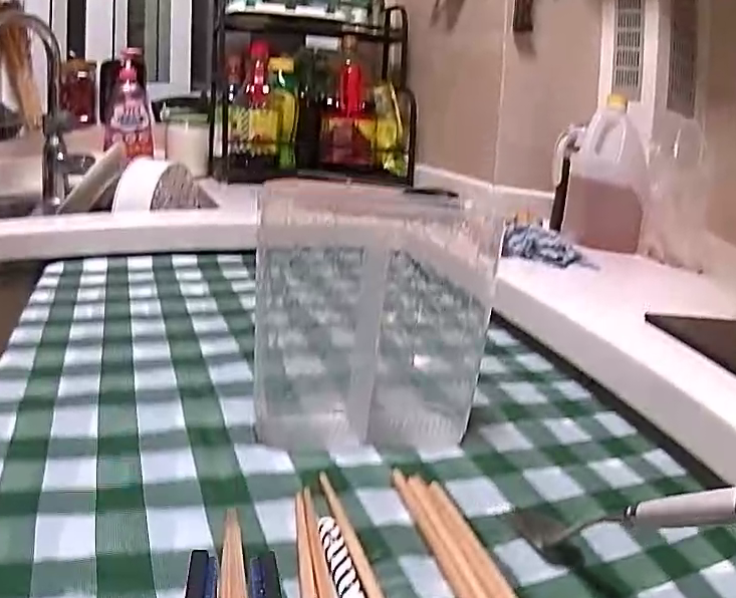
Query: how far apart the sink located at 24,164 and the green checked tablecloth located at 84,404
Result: roughly 0.965 m
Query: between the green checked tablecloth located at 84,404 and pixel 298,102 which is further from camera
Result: pixel 298,102
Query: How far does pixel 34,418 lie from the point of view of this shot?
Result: roughly 0.359 m
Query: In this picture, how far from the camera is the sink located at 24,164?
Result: roughly 1.123 m
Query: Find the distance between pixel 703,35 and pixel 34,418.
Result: roughly 1.184 m
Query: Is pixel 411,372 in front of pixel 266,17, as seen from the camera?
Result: yes
